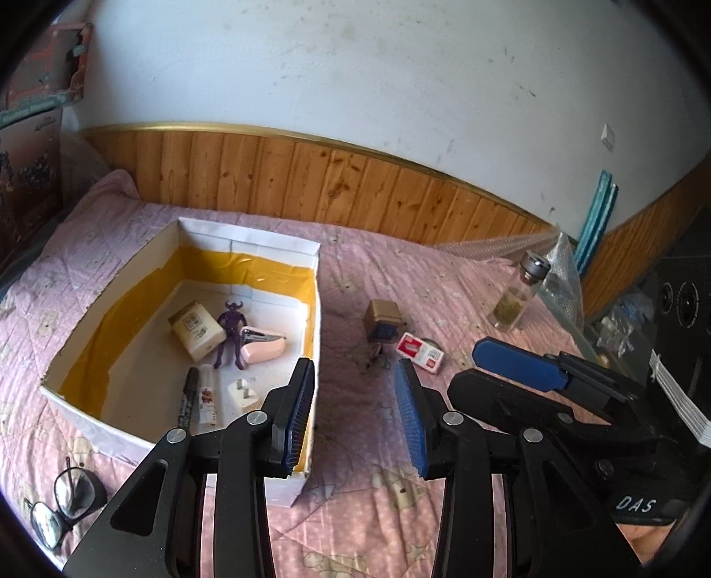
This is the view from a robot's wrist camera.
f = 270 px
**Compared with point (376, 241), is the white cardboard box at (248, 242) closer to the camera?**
Yes.

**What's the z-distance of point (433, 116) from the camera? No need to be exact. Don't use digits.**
Five hundred seventy-six millimetres.

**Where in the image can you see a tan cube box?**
(382, 318)

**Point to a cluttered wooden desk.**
No cluttered wooden desk in view.

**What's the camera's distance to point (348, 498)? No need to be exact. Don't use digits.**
Two hundred twenty-two millimetres.

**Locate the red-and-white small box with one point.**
(420, 351)

